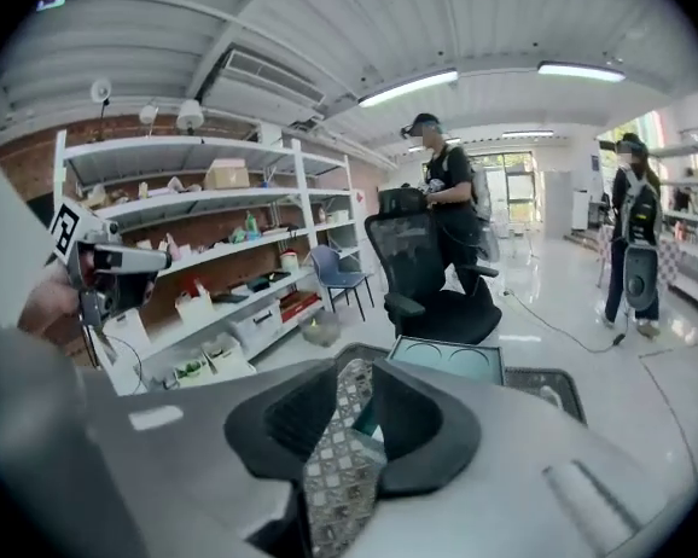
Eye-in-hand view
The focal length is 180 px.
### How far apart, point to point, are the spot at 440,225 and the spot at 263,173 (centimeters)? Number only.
202

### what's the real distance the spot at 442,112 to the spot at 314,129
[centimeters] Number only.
244

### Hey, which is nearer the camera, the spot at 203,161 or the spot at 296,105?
spot at 203,161

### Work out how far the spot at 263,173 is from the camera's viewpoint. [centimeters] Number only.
186

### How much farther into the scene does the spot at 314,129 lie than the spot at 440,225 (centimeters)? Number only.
117

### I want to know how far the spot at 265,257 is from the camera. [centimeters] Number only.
215

